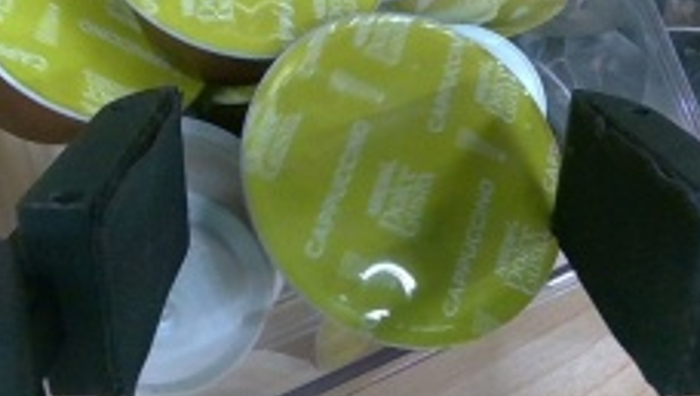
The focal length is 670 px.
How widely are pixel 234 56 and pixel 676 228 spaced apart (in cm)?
6.7

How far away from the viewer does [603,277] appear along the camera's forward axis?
8.8cm

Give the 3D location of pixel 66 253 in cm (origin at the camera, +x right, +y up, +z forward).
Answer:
(-3.0, -0.6, 6.9)

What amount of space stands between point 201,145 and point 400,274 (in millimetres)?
43

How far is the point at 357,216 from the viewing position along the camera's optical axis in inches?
3.84

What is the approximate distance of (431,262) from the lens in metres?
0.099

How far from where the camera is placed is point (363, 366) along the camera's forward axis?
100 millimetres

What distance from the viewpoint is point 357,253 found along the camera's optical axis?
9.6cm

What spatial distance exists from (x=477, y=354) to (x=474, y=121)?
0.096 metres

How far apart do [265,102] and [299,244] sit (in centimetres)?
2.2

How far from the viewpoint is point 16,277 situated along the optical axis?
0.215 ft

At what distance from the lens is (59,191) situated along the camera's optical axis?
7.0 centimetres

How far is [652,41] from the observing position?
6.09 inches

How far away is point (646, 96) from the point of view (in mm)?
155

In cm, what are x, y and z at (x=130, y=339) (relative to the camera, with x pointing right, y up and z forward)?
(-2.5, -1.6, 7.7)

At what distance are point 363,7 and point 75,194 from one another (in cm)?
6.2

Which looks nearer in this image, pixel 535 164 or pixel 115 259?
pixel 115 259

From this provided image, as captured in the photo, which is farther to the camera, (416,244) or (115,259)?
(416,244)

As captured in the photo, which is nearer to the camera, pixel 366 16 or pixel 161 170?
pixel 161 170

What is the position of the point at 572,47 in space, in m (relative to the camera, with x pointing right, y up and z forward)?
(0.054, 0.037, 0.161)

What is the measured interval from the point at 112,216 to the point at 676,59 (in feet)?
0.432
